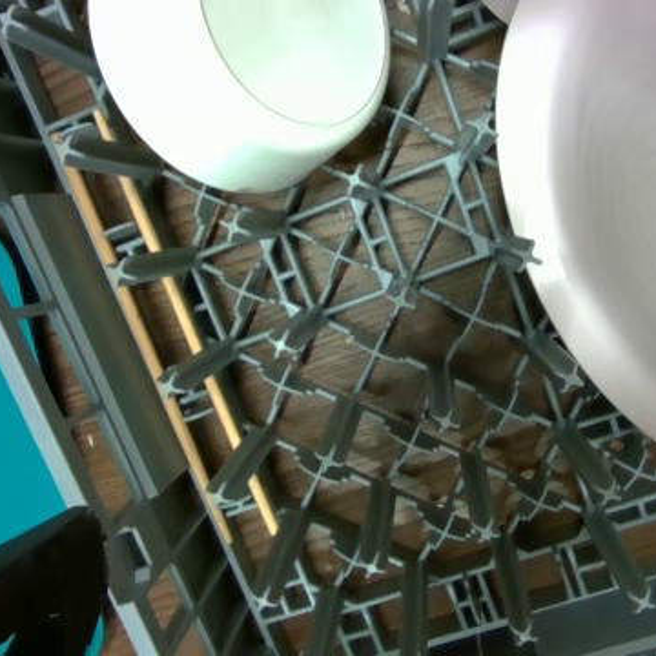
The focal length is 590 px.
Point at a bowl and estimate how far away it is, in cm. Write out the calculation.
Position in the image: (243, 73)
Edges: (113, 96), (381, 96)
Apparent size = 381 - 113 = 268 px
Real size ≈ 10.1 cm
Distance from the camera = focal length × real size / apparent size = 590 × 10.1 / 268 = 22.2 cm
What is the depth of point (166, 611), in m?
0.321
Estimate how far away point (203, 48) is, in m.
0.194
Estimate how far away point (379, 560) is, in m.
0.279
